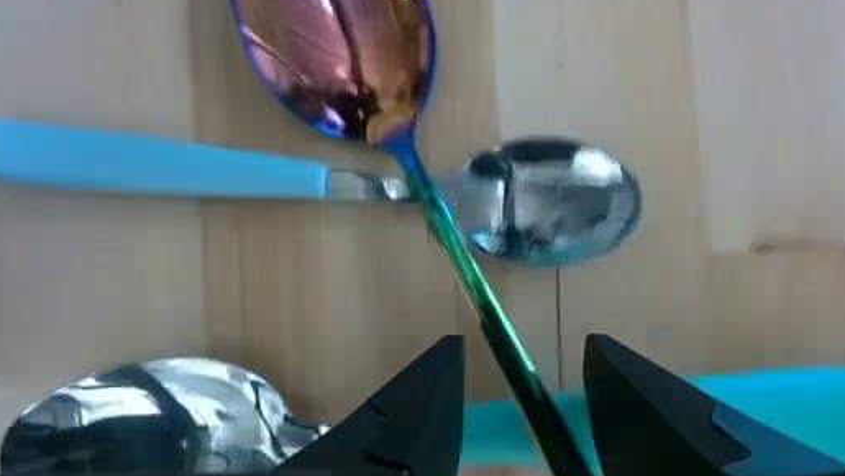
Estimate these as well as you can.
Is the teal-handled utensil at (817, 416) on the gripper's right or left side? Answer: Right
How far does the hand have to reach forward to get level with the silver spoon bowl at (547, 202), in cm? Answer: Approx. 1.0 cm
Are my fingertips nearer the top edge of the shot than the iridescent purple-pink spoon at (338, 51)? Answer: No
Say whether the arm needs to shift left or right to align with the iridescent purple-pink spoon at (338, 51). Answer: Left
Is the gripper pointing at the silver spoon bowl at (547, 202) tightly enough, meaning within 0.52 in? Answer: No
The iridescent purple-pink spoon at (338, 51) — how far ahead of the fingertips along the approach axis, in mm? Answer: Approx. 25 mm
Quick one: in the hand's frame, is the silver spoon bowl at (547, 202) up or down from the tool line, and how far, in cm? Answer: 3.2 cm up
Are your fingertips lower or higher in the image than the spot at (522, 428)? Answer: Higher
